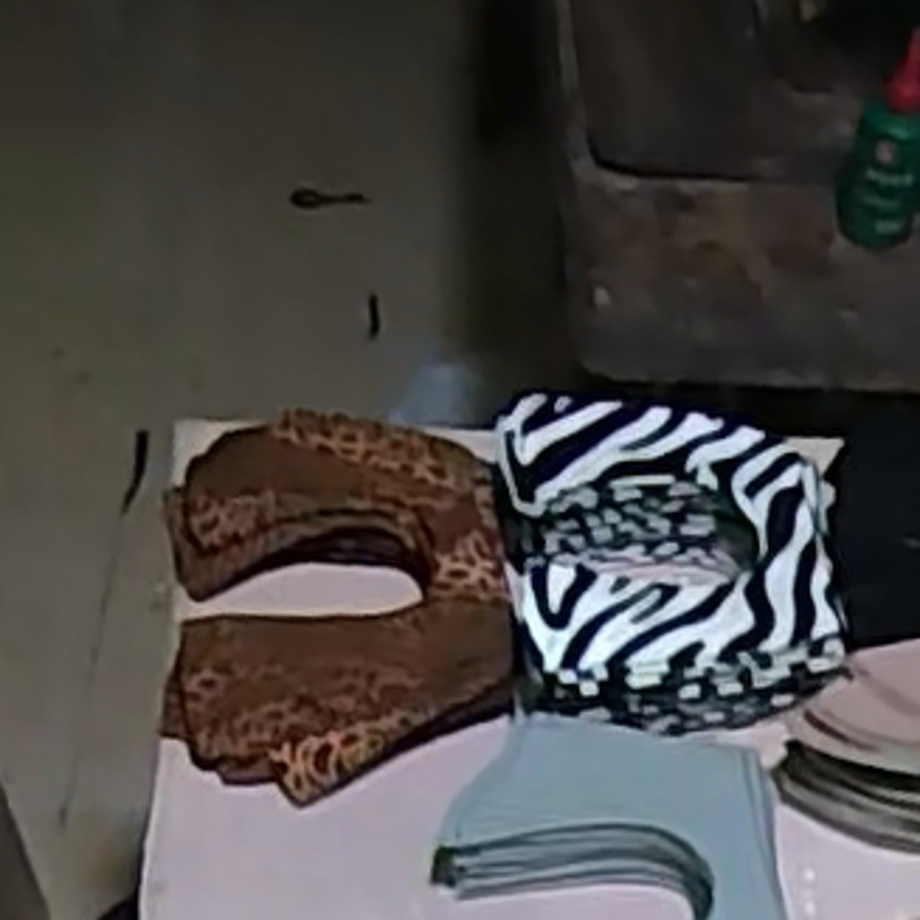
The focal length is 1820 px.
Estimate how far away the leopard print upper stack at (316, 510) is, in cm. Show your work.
Opposite edges: (306, 410), (306, 806)
True size ≈ 16.4 cm
Size in pixels = 806 - 410 = 396 px
Distance from the camera = focal length × true size / size in pixels = 1820 × 16.4 / 396 = 75.4 cm
